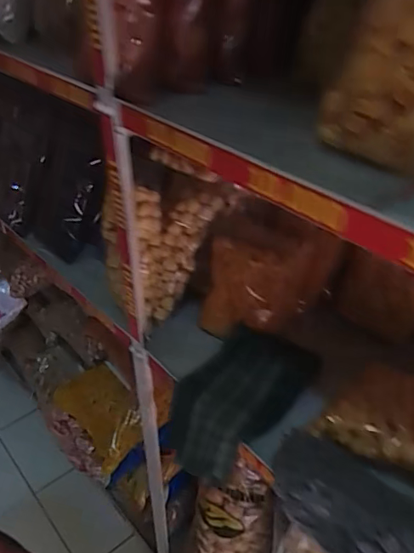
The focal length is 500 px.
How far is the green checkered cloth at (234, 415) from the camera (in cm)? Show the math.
Edges: (296, 344), (183, 469)
Real span ≈ 22.1 cm
Span in the image = sqrt((296 - 183)^2 + (469 - 344)^2) = 169 px
Distance = focal length * real span / span in the image = 500 * 22.1 / 169 = 65.4 cm
